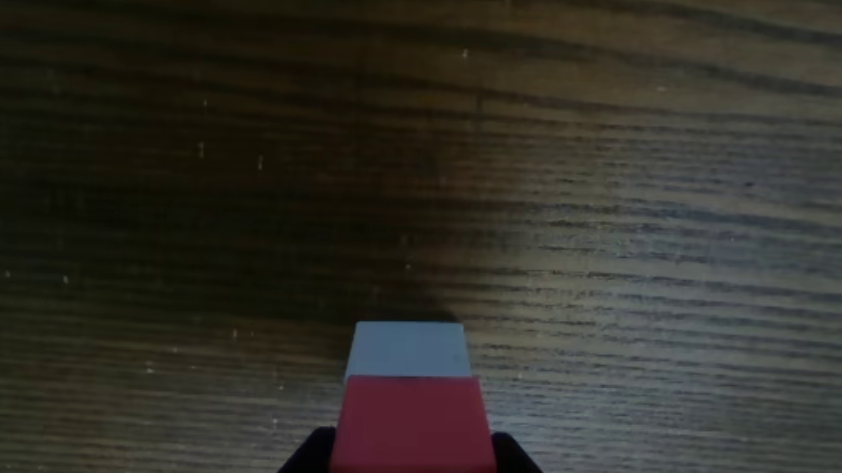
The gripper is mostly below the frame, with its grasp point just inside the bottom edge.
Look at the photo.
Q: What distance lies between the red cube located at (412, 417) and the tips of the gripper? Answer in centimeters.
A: roughly 1.0 centimeters
